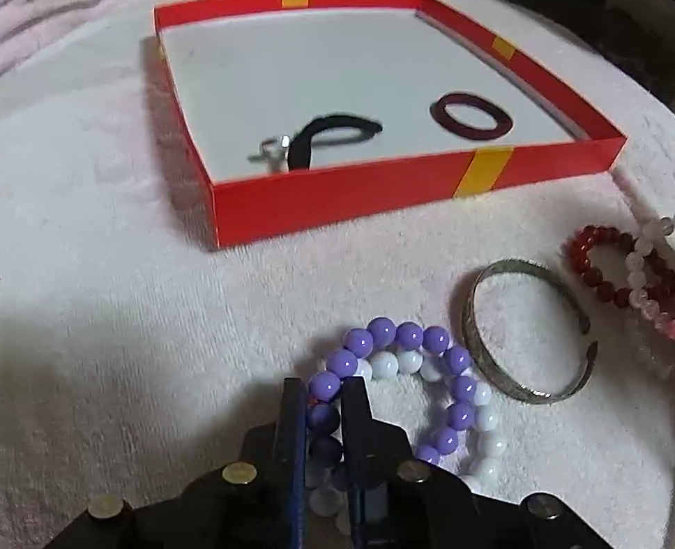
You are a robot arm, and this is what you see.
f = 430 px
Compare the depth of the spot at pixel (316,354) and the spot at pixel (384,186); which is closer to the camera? the spot at pixel (316,354)
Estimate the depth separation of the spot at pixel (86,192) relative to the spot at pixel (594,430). 5.1 centimetres
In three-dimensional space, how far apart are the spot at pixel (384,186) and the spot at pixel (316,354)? 7.4 centimetres
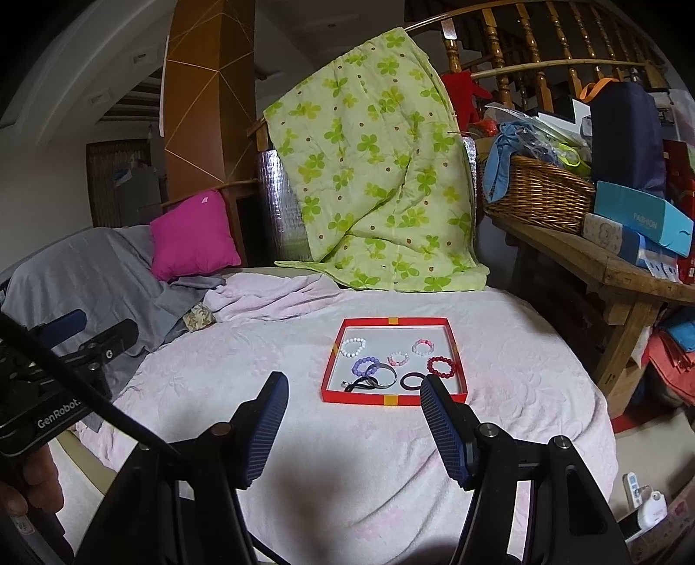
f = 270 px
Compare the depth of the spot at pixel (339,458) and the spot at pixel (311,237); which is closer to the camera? the spot at pixel (339,458)
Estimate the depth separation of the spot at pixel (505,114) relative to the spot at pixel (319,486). 23.7 centimetres
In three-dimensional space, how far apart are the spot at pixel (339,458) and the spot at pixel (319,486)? 5.7 centimetres
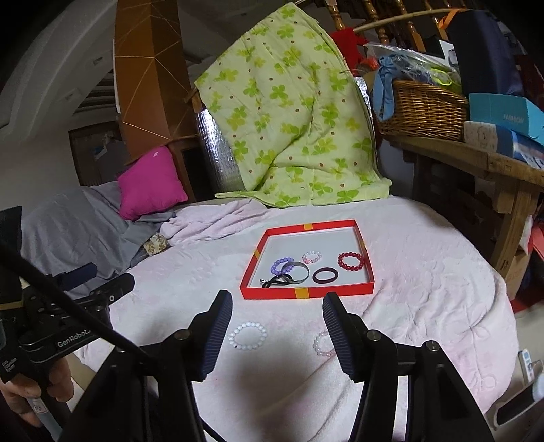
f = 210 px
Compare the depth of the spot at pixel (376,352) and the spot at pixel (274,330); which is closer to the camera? the spot at pixel (376,352)
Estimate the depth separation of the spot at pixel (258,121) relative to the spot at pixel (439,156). 50.7 centimetres
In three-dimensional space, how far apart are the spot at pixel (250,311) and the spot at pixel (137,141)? 124.0 centimetres
